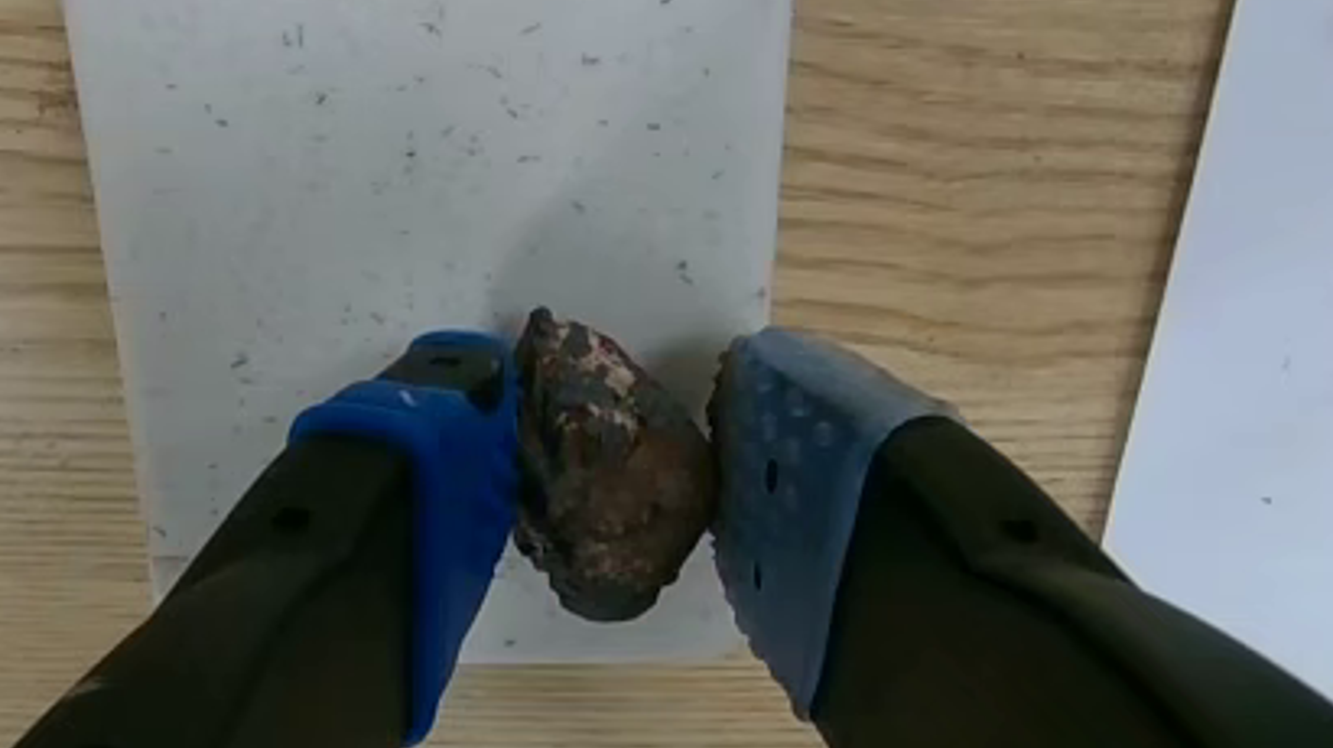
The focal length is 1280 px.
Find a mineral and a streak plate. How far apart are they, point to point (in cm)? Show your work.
Mineral: pixel (603, 463), depth ≈ 13.3 cm
Streak plate: pixel (424, 105), depth ≈ 10.8 cm
Offset in the image plane ≈ 3.6 cm
Depth offset = 13.3 - 10.8 = 2.5 cm
Total distance = sqrt(offset in the image plane^2 + depth offset^2) = sqrt(3.6^2 + 2.5^2) = 4.4 cm
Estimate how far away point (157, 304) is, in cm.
11.5
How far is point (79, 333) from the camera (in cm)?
13.1
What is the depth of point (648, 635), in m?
0.145
